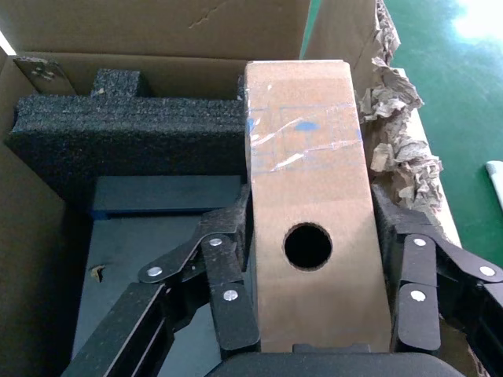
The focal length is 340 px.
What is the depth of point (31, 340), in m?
0.335
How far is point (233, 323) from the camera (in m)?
0.082
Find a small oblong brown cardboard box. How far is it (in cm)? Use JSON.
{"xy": [306, 196], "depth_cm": 13.8}
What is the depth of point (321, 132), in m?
0.148
